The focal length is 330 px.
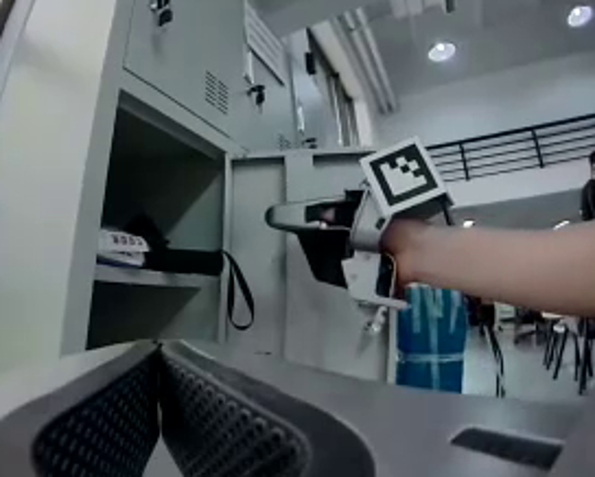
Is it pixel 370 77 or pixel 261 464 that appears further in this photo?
pixel 370 77

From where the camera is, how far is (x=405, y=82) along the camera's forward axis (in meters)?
6.15

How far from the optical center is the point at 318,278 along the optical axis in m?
0.41

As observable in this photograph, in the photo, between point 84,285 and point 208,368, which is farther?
point 84,285

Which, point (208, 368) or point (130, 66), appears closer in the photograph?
point (208, 368)

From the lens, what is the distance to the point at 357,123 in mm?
6532

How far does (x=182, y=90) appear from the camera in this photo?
0.43 m

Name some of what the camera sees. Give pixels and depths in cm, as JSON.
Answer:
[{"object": "umbrella", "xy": [180, 263], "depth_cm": 44.6}]

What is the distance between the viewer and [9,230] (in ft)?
1.06

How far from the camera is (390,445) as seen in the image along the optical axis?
67 millimetres

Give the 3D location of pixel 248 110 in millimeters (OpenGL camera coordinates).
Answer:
(-86, 253, -632)

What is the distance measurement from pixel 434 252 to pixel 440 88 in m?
7.03

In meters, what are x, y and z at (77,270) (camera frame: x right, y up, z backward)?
(-0.203, -0.038, -0.268)

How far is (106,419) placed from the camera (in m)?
0.07

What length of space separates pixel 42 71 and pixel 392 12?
5.42 meters

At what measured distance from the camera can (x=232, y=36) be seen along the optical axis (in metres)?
0.60

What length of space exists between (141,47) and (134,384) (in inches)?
16.82

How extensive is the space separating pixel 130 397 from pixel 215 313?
45.0 cm
